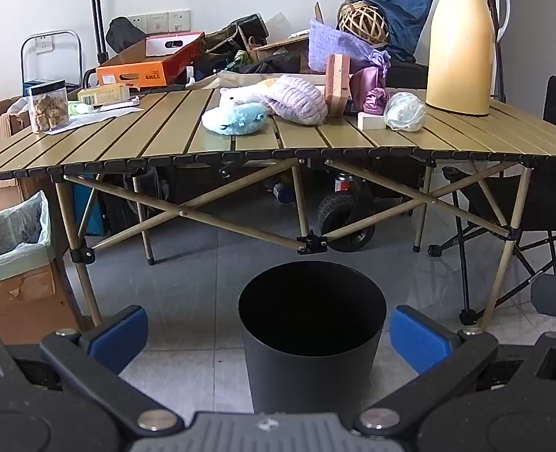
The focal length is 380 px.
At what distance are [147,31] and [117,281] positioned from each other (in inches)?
37.89

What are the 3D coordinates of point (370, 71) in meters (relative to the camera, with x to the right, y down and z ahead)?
(0.139, -0.228, 0.522)

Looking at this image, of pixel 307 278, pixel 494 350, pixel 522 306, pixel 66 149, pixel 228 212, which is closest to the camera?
pixel 494 350

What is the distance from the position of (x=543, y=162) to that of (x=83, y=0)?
159.7 cm

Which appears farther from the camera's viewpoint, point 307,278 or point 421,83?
point 421,83

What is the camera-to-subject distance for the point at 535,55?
2.095m

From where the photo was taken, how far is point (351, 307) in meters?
0.627

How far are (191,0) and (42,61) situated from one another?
68.2cm

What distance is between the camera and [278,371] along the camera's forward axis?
18.95 inches

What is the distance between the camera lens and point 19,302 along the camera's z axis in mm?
548

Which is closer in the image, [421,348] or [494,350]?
[494,350]

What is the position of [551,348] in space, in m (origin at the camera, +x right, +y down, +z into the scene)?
(0.071, 0.032, 0.077)

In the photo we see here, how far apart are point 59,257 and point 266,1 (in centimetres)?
120.5

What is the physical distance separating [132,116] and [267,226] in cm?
70.1

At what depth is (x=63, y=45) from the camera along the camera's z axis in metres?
1.247

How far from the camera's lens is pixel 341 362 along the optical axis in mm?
463

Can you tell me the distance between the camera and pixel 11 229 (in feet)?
2.250

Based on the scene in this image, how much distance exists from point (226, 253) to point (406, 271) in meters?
0.535

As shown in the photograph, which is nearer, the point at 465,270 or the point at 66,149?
the point at 66,149

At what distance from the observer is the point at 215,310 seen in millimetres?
926

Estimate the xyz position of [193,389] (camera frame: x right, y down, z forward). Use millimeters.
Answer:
(-170, 332, 708)

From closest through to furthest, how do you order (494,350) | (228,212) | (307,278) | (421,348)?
(494,350)
(421,348)
(307,278)
(228,212)

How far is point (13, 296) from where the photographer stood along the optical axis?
53.7 centimetres
